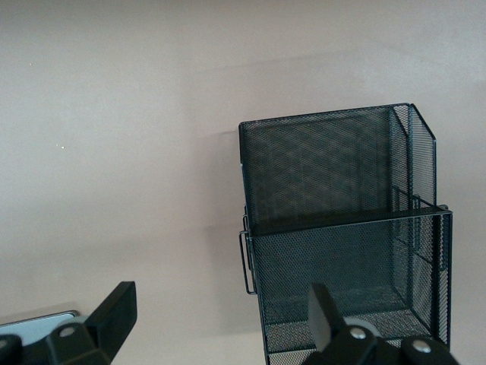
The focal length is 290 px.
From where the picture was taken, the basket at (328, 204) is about 49.8 cm away.
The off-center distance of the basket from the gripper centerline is 15.6 cm right.
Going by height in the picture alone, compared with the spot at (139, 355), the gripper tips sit higher.
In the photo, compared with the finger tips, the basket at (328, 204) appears higher.
